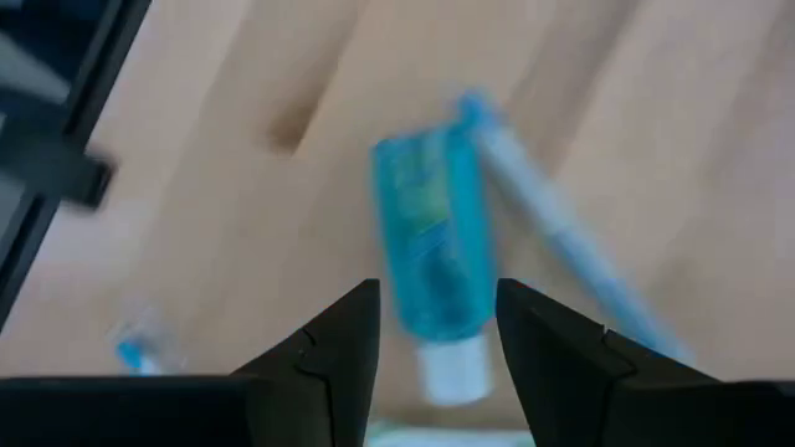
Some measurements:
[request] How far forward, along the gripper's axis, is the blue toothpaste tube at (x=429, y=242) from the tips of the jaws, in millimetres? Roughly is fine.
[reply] 42 millimeters.
